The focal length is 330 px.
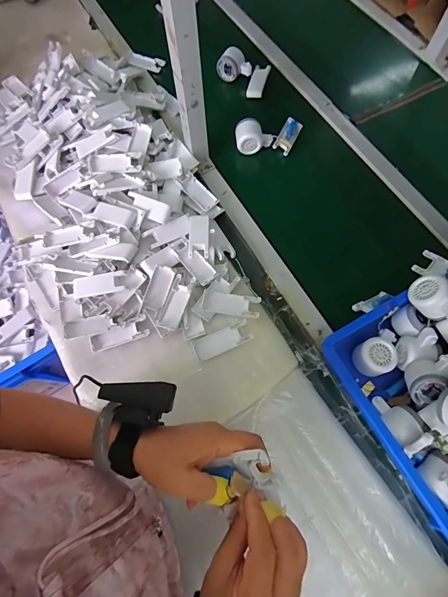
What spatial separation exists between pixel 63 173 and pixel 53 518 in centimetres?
63.2

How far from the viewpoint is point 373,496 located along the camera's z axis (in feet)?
1.625

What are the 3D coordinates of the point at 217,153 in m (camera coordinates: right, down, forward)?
(-0.016, -0.355, 0.803)

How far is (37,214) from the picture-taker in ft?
2.236

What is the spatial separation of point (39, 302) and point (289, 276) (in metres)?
0.475

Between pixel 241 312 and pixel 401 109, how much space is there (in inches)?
25.85

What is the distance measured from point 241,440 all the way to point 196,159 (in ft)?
1.993

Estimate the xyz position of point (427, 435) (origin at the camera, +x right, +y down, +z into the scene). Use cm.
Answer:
(27.9, 18.8, 45.1)

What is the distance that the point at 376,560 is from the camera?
46.6cm

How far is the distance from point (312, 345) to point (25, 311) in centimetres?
63.0

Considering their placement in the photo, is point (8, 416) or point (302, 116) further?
point (302, 116)

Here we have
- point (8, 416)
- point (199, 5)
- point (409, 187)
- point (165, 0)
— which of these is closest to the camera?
point (8, 416)

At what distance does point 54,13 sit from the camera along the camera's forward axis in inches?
39.02

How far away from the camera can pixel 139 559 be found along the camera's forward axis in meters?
0.278

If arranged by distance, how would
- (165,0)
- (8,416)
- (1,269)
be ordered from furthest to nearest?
(1,269) > (165,0) > (8,416)

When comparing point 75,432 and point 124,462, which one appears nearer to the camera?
point 124,462

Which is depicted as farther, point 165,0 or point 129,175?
point 129,175

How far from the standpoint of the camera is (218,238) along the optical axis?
2.128ft

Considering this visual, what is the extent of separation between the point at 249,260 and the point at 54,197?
1.403ft

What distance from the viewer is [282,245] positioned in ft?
2.773

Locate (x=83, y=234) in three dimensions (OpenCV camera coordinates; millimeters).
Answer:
(-264, -121, 616)

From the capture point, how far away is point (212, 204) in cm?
67.7

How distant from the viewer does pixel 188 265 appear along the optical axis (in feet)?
2.014
